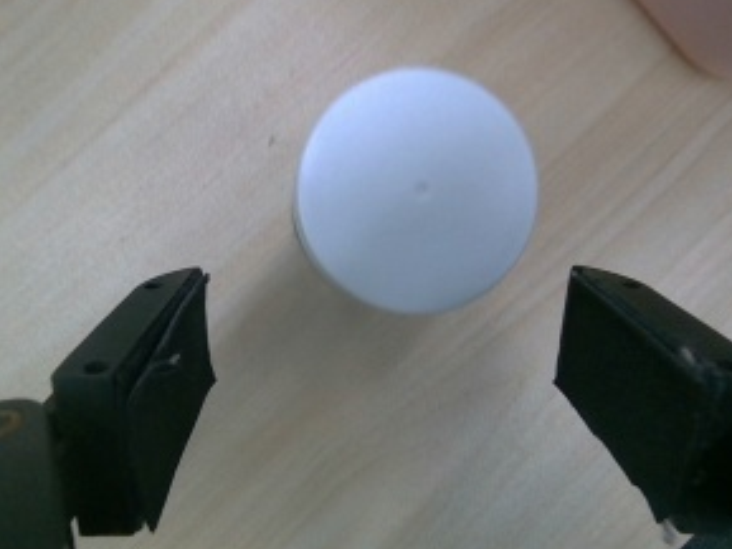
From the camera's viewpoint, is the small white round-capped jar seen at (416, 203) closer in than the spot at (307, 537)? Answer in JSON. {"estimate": true}
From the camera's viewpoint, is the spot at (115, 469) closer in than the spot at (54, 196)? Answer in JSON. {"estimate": true}
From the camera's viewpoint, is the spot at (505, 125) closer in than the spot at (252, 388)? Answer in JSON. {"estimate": true}
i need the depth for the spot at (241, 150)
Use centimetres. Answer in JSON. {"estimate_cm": 14}
